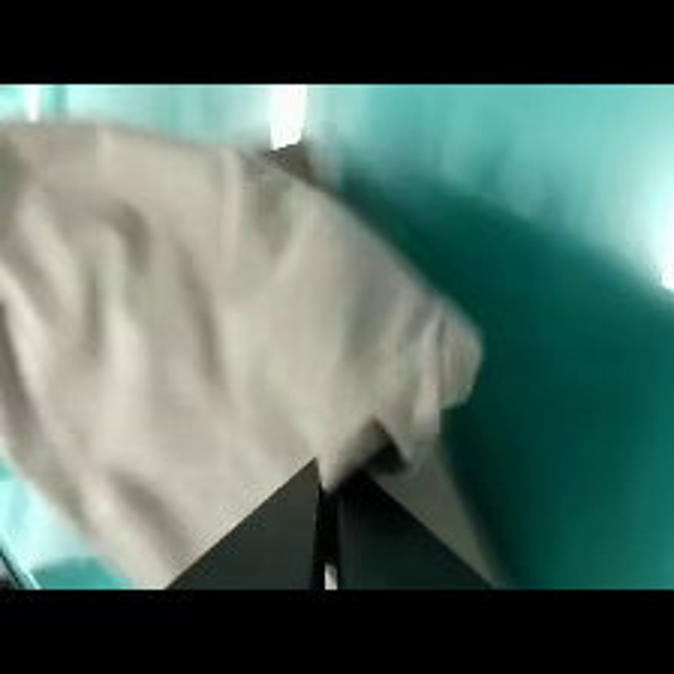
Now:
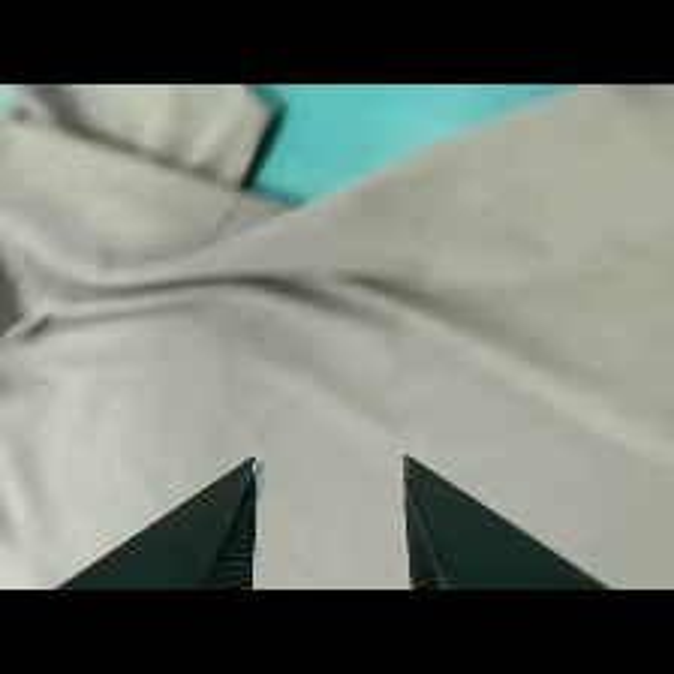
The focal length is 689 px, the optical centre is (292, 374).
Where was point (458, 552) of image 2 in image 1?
on the gripper
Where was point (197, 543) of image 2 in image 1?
on the gripper
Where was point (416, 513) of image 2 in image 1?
on the gripper
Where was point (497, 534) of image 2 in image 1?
on the gripper
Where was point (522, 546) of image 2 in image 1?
on the gripper
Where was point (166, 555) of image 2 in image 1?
on the gripper
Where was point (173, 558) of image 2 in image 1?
on the gripper
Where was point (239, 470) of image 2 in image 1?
on the gripper
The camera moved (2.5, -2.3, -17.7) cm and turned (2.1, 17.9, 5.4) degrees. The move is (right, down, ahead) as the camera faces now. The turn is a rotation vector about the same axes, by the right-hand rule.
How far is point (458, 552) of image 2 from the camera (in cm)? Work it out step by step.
In image 1: it moves with the camera, so can't triangulate
Depth ≈ 13.1 cm
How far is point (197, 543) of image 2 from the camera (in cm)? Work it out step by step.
In image 1: it moves with the camera, so can't triangulate
Depth ≈ 11.8 cm
